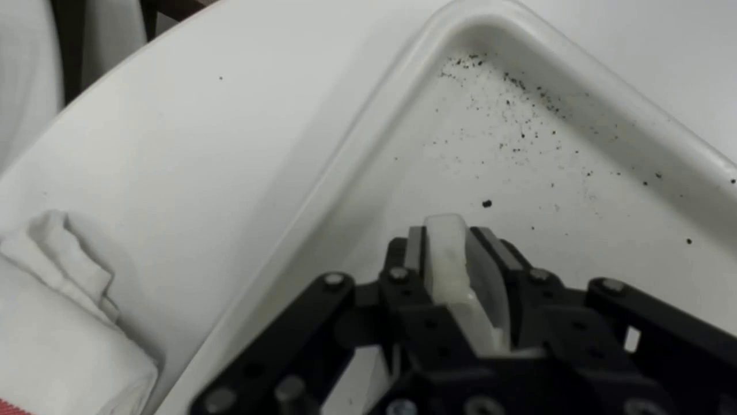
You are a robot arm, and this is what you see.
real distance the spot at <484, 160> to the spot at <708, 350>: 12.7 cm
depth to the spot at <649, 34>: 20.3 cm
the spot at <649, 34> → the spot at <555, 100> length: 5.6 cm
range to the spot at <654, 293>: 21.3 cm
